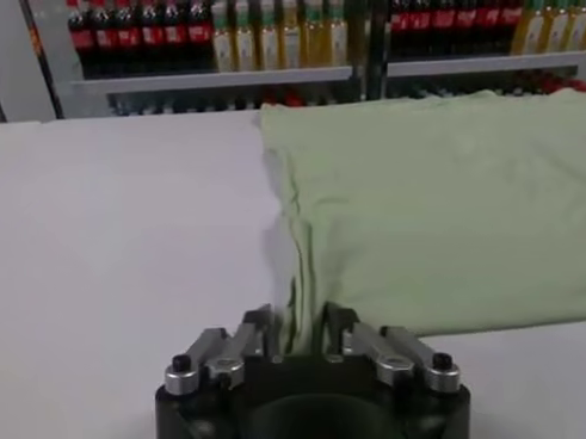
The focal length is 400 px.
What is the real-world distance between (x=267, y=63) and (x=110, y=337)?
1.166m

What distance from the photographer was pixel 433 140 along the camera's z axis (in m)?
0.490

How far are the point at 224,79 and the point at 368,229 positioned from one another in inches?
41.40

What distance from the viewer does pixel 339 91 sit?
1461mm

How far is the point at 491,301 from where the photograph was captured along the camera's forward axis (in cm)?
27.2

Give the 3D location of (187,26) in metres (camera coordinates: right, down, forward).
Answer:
(-0.323, -0.588, 1.193)

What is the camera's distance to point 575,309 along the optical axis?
0.871ft

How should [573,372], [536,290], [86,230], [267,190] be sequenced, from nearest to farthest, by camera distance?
[573,372] < [536,290] < [86,230] < [267,190]

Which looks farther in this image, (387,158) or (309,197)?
(387,158)

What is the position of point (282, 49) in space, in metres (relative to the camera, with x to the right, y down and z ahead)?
(-0.036, -0.538, 1.252)

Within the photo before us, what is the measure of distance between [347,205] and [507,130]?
0.904 feet

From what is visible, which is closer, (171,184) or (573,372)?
(573,372)

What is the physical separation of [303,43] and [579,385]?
1.227 metres

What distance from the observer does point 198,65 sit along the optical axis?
125.4 cm

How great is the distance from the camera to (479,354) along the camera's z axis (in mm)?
237

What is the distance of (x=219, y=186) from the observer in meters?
0.418

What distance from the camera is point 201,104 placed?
58.82 inches
